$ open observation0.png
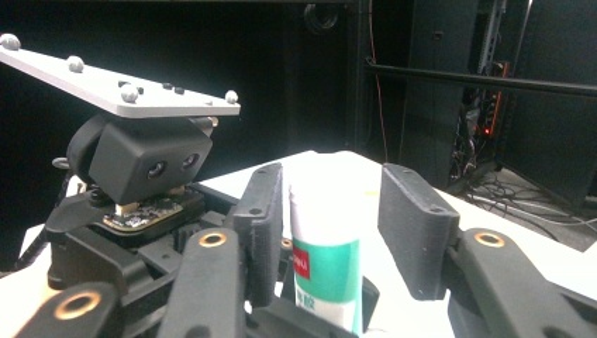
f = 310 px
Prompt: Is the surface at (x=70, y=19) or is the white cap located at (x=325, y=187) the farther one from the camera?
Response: The surface at (x=70, y=19) is the more distant one.

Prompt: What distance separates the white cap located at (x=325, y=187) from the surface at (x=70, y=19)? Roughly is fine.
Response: About 1.05 meters apart.

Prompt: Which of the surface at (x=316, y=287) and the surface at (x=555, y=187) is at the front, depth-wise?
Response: The surface at (x=316, y=287) is in front.

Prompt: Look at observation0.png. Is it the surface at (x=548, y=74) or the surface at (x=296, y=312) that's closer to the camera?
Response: Looks like the surface at (x=296, y=312).

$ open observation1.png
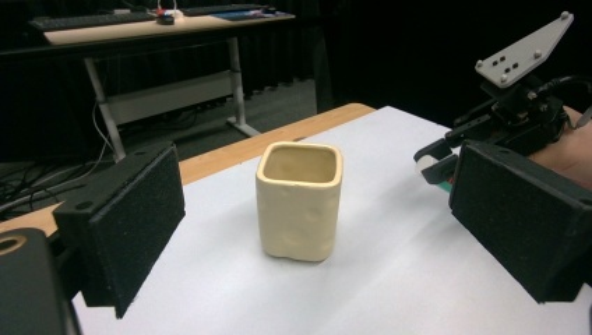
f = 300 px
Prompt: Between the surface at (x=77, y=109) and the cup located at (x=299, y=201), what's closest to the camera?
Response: The cup located at (x=299, y=201) sits closer.

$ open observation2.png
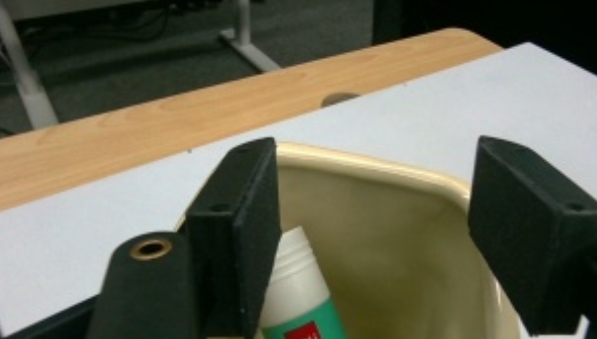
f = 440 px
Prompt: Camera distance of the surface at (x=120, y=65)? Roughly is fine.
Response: Somewhere near 1.72 meters.

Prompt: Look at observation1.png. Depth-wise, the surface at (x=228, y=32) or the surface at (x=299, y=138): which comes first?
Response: The surface at (x=299, y=138) is closest.

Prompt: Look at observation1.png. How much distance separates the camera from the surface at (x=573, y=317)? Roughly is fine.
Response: 0.28 meters, roughly.

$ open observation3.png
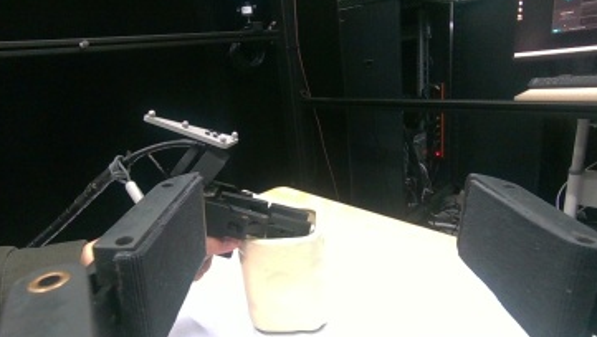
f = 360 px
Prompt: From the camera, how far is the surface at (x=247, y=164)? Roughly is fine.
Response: About 1.53 meters from the camera.

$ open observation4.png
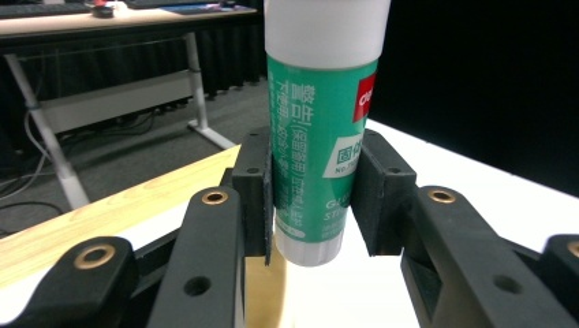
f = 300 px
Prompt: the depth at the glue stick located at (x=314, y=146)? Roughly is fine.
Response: Roughly 0.08 meters from the viewpoint.

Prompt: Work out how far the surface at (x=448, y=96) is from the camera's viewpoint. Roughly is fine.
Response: It's roughly 0.79 meters from the lens.

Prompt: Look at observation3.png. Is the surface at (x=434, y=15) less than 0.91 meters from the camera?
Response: no

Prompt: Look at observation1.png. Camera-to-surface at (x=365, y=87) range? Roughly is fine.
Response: Somewhere near 1.41 meters.

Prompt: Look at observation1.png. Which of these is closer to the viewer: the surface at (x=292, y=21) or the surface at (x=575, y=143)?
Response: The surface at (x=575, y=143) is closest.

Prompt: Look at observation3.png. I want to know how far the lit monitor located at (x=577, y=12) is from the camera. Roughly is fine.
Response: 1.28 meters, roughly.

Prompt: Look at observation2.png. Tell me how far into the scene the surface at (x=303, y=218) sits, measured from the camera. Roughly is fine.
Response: Depth: 0.15 meters.

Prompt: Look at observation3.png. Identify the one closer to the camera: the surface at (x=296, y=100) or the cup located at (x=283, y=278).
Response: The cup located at (x=283, y=278) is closest.

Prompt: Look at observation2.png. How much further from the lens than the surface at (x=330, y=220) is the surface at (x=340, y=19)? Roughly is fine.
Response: 2.02 meters.

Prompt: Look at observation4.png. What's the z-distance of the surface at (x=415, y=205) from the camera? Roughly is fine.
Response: 0.08 meters, roughly.

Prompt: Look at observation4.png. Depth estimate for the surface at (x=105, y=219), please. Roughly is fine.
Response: 0.36 meters from the camera.

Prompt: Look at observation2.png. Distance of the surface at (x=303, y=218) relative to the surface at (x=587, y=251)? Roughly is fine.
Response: Approximately 0.09 meters.

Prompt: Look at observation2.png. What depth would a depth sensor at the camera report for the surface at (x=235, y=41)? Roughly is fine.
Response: Depth: 1.84 meters.

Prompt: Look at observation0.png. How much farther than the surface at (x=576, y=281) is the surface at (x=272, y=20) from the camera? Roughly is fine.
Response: 0.84 meters farther.

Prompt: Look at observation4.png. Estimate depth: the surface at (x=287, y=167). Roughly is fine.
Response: It's roughly 0.09 meters from the lens.

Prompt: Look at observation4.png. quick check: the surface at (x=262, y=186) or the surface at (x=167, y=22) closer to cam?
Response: The surface at (x=262, y=186) is closest.

